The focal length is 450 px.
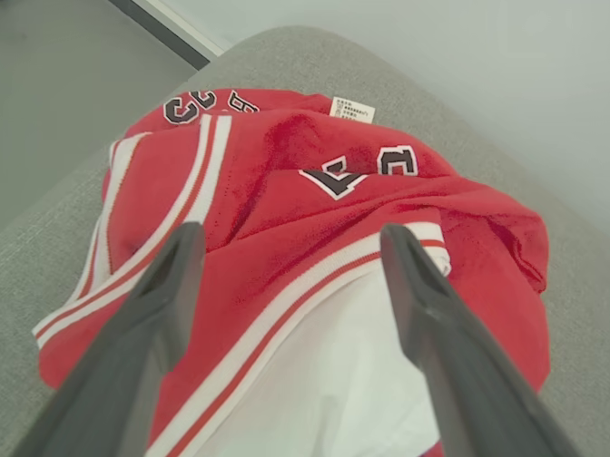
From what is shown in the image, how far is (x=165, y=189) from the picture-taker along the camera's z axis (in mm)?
186

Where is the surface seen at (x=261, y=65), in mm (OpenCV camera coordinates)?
(-33, -126, 336)

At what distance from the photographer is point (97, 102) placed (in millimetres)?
609

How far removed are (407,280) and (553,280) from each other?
11.19 inches

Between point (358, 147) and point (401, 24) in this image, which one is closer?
point (358, 147)

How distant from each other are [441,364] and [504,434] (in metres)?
0.01

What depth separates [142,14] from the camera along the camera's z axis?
657 millimetres

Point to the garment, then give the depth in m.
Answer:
(283,241), 0.178 m

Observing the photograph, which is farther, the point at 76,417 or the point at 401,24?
the point at 401,24

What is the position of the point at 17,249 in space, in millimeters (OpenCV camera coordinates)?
(-150, 11, 219)

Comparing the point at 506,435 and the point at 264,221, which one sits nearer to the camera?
the point at 506,435

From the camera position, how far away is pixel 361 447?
161mm

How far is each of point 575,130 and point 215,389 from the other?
0.49m

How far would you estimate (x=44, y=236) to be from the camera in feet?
0.74

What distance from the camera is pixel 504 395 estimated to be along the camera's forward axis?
0.07m

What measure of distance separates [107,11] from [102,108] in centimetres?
19.9

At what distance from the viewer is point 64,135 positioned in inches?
22.32

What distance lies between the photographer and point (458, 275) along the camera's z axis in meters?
0.22
